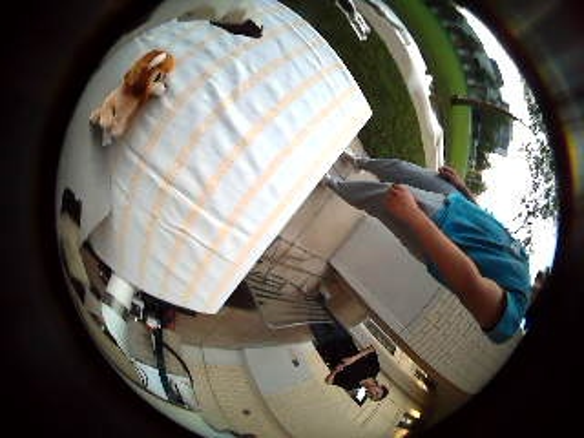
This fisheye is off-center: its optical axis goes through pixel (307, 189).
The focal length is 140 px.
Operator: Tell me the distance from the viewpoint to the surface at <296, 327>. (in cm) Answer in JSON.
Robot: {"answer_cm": 207.7}
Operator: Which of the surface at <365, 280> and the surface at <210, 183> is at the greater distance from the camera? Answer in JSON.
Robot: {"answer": "surface at <365, 280>"}
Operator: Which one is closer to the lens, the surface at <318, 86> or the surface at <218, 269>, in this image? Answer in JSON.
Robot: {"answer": "surface at <318, 86>"}
